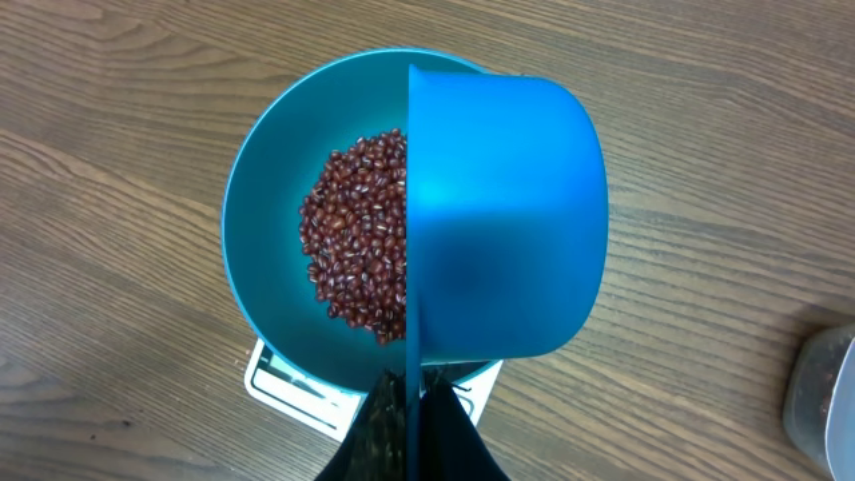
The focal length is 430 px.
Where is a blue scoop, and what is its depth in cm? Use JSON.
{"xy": [505, 171], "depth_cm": 9.1}
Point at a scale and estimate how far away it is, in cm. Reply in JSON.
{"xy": [322, 406], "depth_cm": 28.1}
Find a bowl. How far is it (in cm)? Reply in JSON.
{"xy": [342, 104], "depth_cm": 24.3}
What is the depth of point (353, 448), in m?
0.06
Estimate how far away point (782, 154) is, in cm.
28.4
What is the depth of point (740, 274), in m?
0.28
